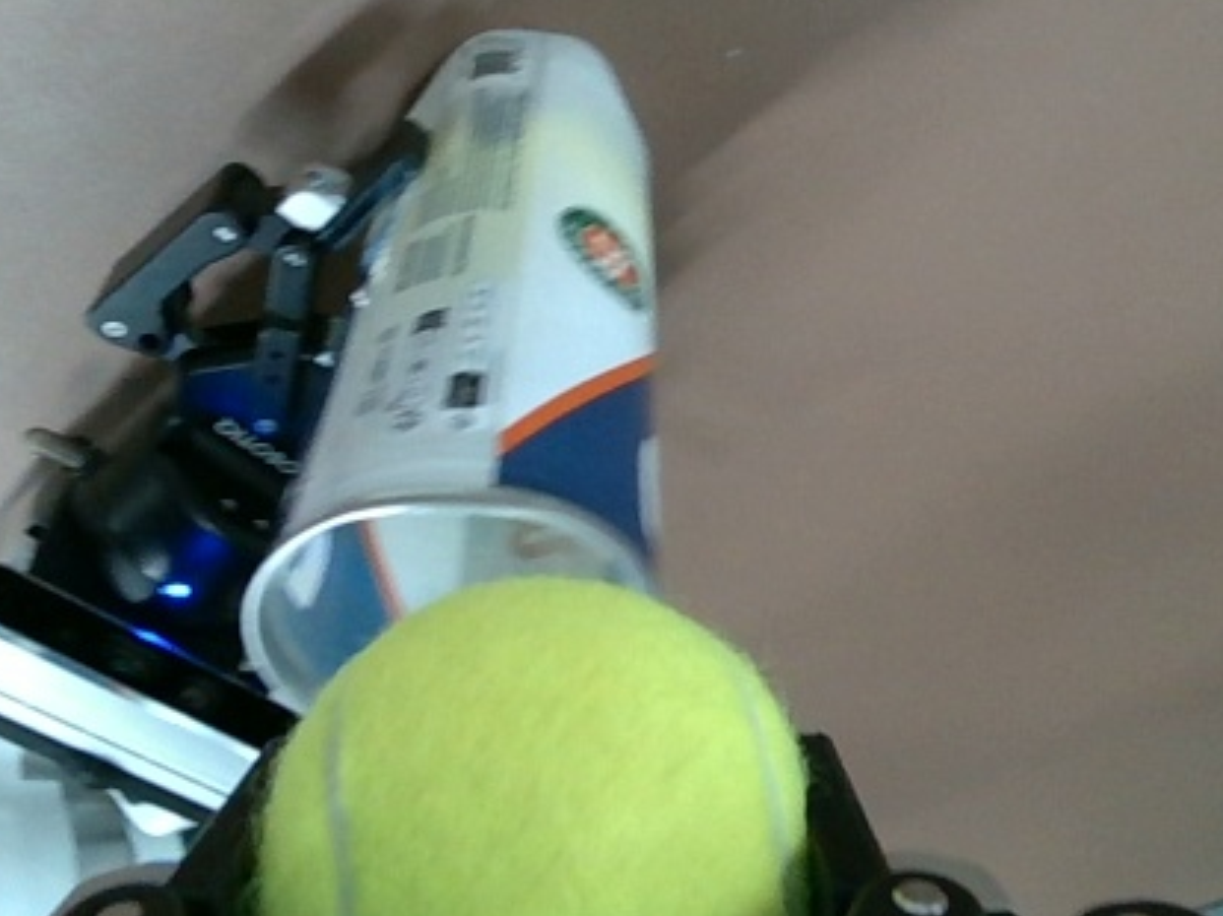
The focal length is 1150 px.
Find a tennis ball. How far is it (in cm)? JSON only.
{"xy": [536, 822], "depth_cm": 11.6}
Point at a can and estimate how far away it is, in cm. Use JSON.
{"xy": [482, 447], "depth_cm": 19.9}
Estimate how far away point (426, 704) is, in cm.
12.7
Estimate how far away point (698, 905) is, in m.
0.116
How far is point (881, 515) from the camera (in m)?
0.497
